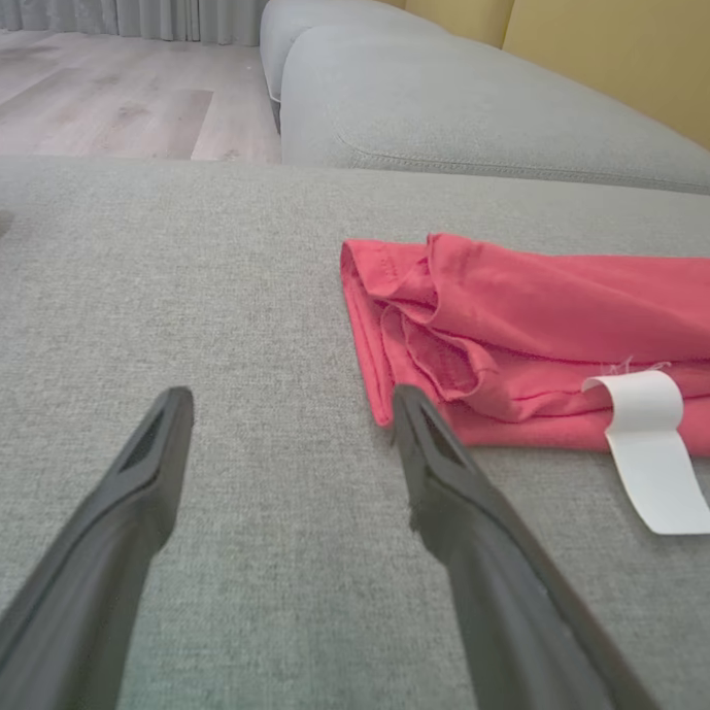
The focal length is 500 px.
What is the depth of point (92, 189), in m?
0.31
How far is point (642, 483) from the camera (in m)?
0.15
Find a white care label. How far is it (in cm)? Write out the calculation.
Location: (648, 450)
Edges: (624, 374), (692, 534)
Apparent size = sqrt((692 - 624)^2 + (534 - 374)^2) = 174 px
Actual size: about 5.2 cm
Distance from the camera = focal length * actual size / apparent size = 500 * 5.2 / 174 = 14.9 cm
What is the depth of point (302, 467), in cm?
15.7
